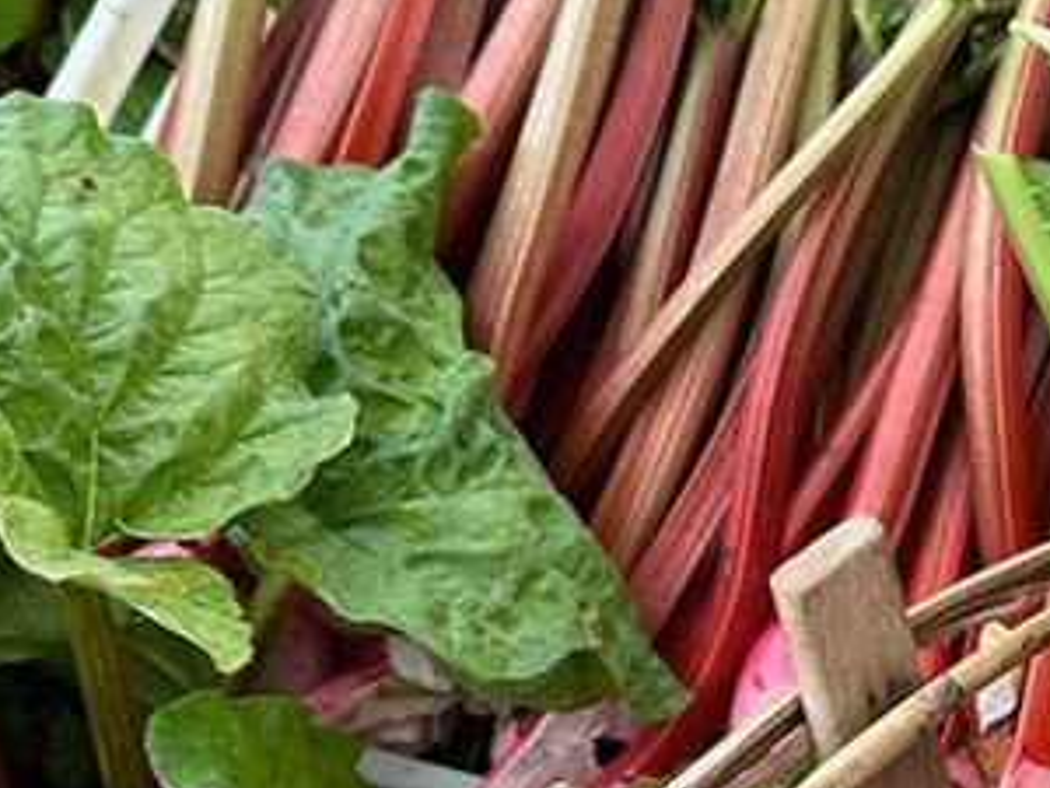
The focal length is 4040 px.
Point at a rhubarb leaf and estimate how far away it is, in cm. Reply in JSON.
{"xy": [435, 457], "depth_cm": 114.6}
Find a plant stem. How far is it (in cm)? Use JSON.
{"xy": [110, 705], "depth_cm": 115.8}
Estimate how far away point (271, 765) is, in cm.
110.8
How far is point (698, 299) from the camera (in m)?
1.220
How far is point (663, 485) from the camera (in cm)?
123.6
